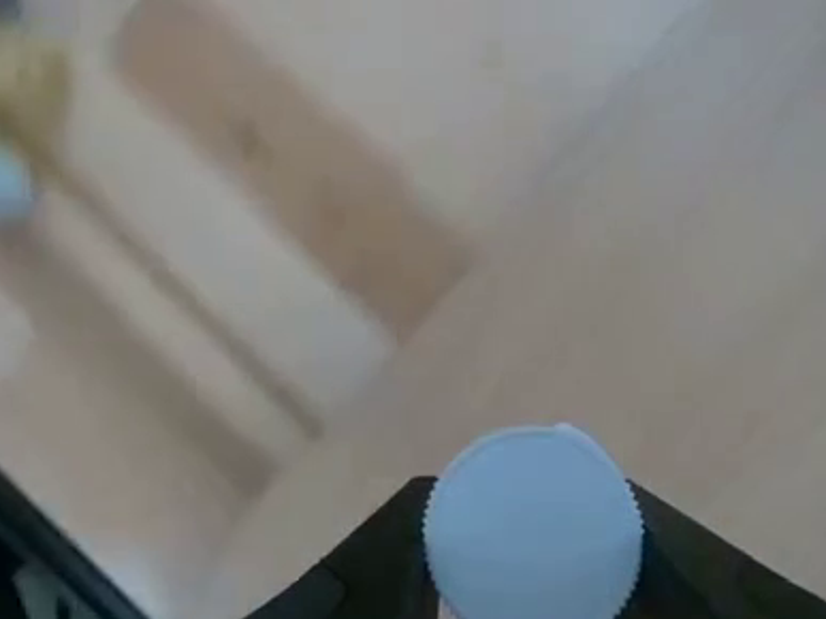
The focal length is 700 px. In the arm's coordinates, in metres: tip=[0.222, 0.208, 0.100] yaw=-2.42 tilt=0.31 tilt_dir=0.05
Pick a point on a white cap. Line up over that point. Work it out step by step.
White cap: pixel (532, 532)
Where the gripper would land: (511, 507)
Error right in the picture ≈ 0.007 m
Error up in the picture ≈ 0.006 m (as if seen from straight overhead; perspective puts the point's pixel below the landing spot)
Picture right, in the arm's axes = (cos(yaw), sin(yaw)) = (cos(-2.42), sin(-2.42)) = (-0.751, -0.661)
Picture up, in the arm's axes = (-sin(yaw), cos(yaw)) = (0.661, -0.751)
Move = error right × picture right + error up × picture up = 0.007 × (-0.751, -0.661) + 0.006 × (0.661, -0.751) = (-0.001, -0.009) m
Goal = tip + move = (0.222, 0.208) + (-0.001, -0.009) = (0.221, 0.199) m
Distance to move = √((-0.001)² + (-0.009)²) = 0.009 m
Lined up before moving (within 0.02 m)? 0.009 < 0.02, so yes
